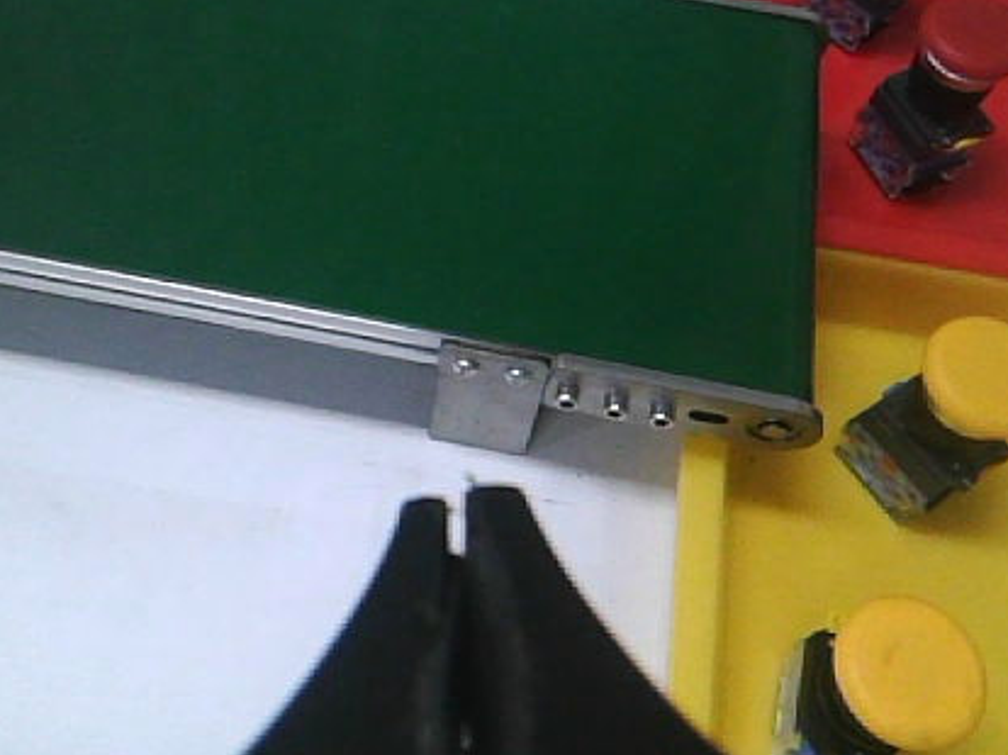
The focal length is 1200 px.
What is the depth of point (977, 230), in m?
0.464
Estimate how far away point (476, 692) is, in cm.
8.9
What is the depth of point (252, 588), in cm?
38.0
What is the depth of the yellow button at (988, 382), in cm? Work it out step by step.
True size ≈ 3.6 cm
Edges: (988, 317), (988, 437)
Size in pixels = 437 − 317 = 120 px
Distance = focal length × true size / size in pixels = 1200 × 3.6 / 120 = 36.0 cm
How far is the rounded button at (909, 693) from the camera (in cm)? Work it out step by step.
True size ≈ 3.6 cm
Edges: (909, 597), (909, 748)
Size in pixels = 748 − 597 = 151 px
Distance = focal length × true size / size in pixels = 1200 × 3.6 / 151 = 28.6 cm
